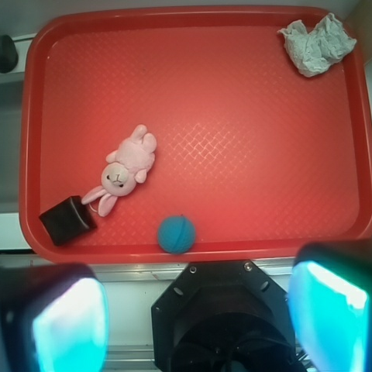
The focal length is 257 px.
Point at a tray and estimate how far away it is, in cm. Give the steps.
Location: (199, 14)
Edge pixels: (22, 137), (371, 131)
Apparent span = sqrt((371 - 22)^2 + (137 - 131)^2) = 349 px
Physical span: about 41.7 cm
Distance from the camera = focal length * physical span / apparent span = 257 * 41.7 / 349 = 30.7 cm
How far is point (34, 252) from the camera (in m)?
0.29
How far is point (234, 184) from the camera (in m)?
0.30
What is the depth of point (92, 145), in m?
0.30
